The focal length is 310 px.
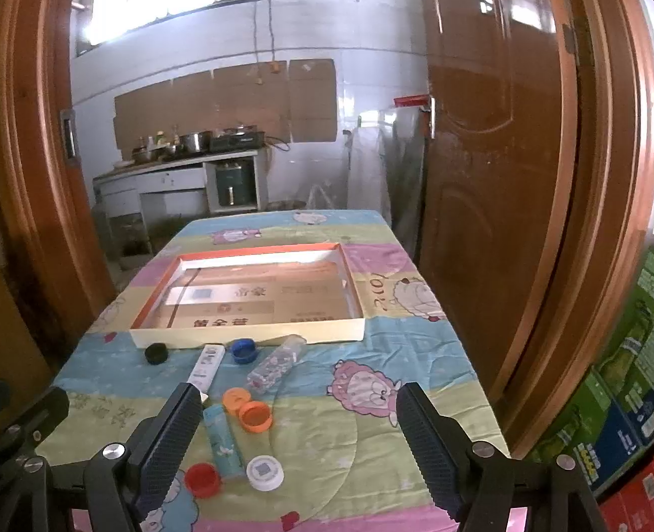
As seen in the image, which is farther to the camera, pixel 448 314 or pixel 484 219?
pixel 448 314

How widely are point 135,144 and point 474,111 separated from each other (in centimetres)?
243.2

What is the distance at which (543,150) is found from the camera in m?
0.46

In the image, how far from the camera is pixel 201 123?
2.06 meters

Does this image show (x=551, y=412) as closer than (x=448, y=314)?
Yes

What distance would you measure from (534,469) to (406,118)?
6.376 ft

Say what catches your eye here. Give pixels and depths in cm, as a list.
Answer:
- white cap (264, 471): 20.2 cm
- cartoon-sheep quilt (357, 442): 24.1 cm
- red cap (202, 479): 19.3 cm
- light-blue lighter (222, 440): 22.8 cm

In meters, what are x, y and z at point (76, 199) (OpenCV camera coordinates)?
(-0.388, -0.120, 0.363)

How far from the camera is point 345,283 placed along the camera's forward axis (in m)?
0.47

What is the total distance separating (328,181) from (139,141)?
5.189 ft

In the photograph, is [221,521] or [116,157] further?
[116,157]

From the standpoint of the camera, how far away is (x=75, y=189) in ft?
1.17

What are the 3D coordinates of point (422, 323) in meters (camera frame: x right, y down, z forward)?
(0.130, 0.075, 0.399)

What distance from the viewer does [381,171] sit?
5.248 ft

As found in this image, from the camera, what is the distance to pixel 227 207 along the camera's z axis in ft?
6.39

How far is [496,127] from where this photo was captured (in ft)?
2.07

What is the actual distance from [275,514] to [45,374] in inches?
14.54

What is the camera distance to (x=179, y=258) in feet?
1.73
